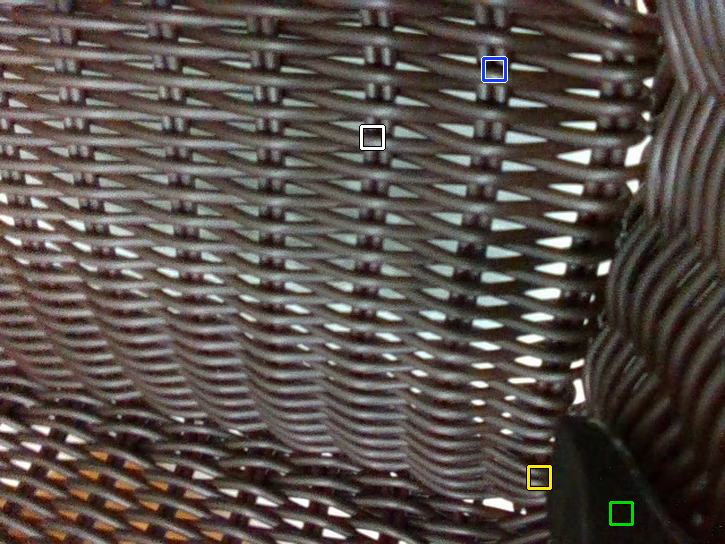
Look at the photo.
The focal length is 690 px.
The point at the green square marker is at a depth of 9.2 centimetres.
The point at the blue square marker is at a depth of 14.1 centimetres.
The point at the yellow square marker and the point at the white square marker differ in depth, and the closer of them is the point at the white square marker.
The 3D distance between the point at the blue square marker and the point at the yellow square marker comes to 10.0 centimetres.
